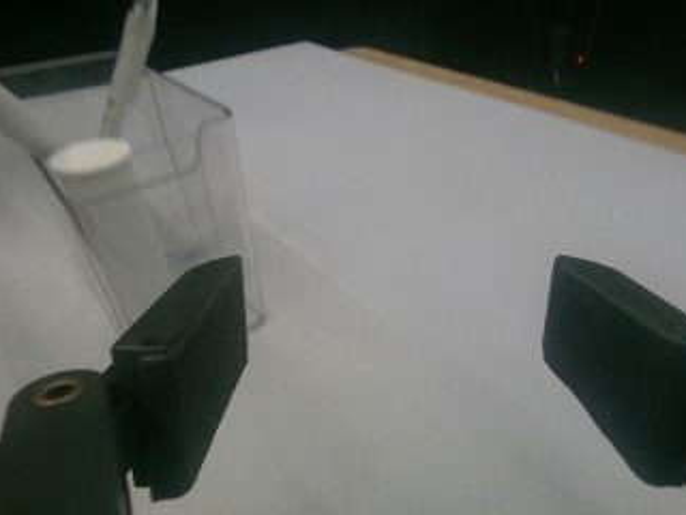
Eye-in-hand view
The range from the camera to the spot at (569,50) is 193 centimetres.
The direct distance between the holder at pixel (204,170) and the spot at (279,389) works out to 9 centimetres.
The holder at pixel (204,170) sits 16 centimetres from the camera.
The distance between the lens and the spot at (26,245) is 28 centimetres.
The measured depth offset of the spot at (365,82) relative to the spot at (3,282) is 28 centimetres.
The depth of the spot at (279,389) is 19 centimetres.
